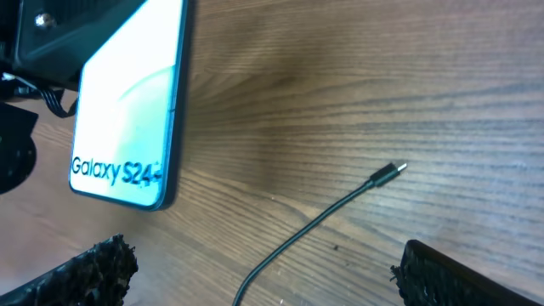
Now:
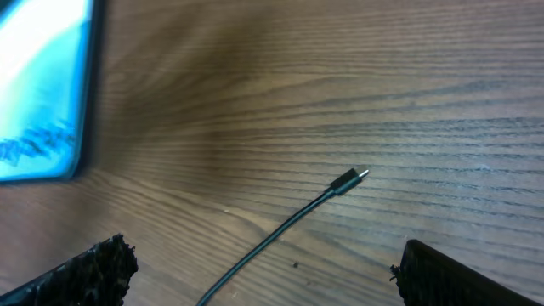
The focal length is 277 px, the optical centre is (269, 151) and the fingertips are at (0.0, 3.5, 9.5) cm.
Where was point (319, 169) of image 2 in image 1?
[359, 163]
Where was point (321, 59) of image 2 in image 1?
[363, 63]
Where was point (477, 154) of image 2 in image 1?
[514, 152]
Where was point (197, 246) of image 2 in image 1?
[245, 229]
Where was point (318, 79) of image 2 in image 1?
[359, 81]
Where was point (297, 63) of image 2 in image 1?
[340, 66]
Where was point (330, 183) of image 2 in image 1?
[369, 176]
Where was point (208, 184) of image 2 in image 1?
[256, 174]
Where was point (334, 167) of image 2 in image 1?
[374, 162]
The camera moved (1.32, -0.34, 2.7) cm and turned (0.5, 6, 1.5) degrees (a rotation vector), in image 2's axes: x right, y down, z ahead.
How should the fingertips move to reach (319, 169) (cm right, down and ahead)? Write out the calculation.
Same point in image 1: (359, 163)
Lens distortion: small
Corrected for the turn = (359, 163) rotated by (-0.5, -6, -1.5) degrees = (328, 163)
Parallax in x = 328 - 319 = 9 px, too small to triangulate
Estimated depth ≈ 20.6 cm
Right of the camera = (x - centre x) · depth / focal length = (319 - 269) · 20.6 / 277 = 3.7 cm
Down from the camera = (y - centre y) · depth / focal length = (169 - 151) · 20.6 / 277 = 1.3 cm
From the fingertips = (right, down, depth) - fingertips = (3.7, 1.3, 20.6) - (0.0, 3.5, 9.5) = (3.7, -2.2, 11.1) cm
Is that point where the fingertips would close? no
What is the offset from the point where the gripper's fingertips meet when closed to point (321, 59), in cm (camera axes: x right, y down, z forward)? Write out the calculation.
Same point in image 1: (363, 63)
Lens distortion: small
Corrected for the turn = (363, 63) rotated by (-0.5, -6, -1.5) degrees = (329, 66)
Parallax in x = 329 - 321 = 8 px, too small to triangulate
Estimated depth ≈ 22.6 cm
Right of the camera = (x - centre x) · depth / focal length = (321 - 269) · 22.6 / 277 = 4.2 cm
Down from the camera = (y - centre y) · depth / focal length = (59 - 151) · 22.6 / 277 = -7.5 cm
From the fingertips = (right, down, depth) - fingertips = (4.2, -7.5, 22.6) - (0.0, 3.5, 9.5) = (4.2, -11.0, 13.1) cm
Is that point where the fingertips would close? no
